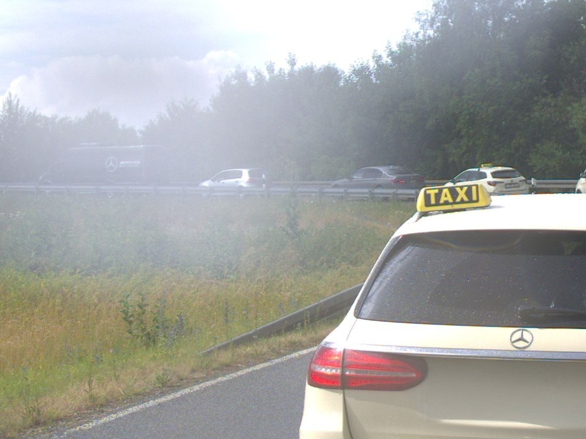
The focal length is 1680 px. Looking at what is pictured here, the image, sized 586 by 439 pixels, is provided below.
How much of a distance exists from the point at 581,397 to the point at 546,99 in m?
68.6

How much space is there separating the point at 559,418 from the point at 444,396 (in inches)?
15.7

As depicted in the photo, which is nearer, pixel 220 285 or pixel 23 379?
pixel 23 379

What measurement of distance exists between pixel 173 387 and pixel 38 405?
43.8 inches

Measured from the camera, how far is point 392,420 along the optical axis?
576 cm

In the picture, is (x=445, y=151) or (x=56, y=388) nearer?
(x=56, y=388)

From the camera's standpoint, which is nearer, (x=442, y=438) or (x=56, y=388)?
(x=442, y=438)

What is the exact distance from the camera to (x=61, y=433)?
10426 millimetres

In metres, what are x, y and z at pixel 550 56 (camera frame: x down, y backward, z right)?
(-7.21, -74.87, 11.50)

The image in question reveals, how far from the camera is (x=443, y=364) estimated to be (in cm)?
565

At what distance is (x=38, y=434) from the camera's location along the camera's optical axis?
10.5m

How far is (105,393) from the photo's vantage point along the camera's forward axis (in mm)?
12111

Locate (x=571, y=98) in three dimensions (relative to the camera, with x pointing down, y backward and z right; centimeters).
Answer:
(-518, -7250, 1205)

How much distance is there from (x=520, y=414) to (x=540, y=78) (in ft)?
238

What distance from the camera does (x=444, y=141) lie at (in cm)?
7729

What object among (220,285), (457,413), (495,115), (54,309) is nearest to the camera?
(457,413)

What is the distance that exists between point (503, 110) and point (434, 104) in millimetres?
5053

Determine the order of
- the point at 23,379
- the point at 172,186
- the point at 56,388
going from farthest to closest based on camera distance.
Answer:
the point at 172,186
the point at 23,379
the point at 56,388

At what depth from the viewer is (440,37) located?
77327 mm

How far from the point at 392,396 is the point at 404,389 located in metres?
0.05

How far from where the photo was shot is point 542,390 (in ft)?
18.5

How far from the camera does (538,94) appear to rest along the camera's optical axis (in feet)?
240

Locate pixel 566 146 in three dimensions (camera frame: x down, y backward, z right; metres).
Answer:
(-3.06, -70.96, 11.59)
